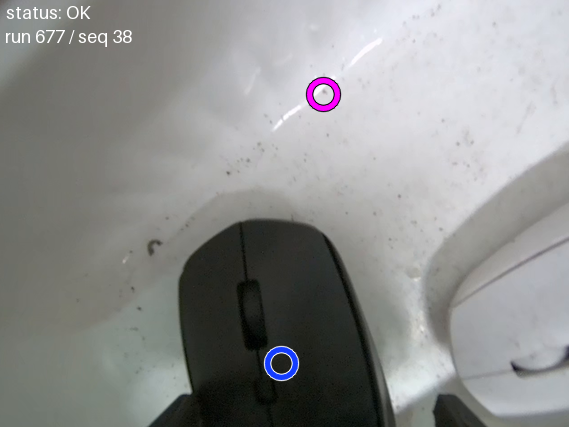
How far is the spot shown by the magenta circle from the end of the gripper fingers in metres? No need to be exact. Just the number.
0.09

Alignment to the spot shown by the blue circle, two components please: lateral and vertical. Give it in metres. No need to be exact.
0.01 to the left / 0.02 up

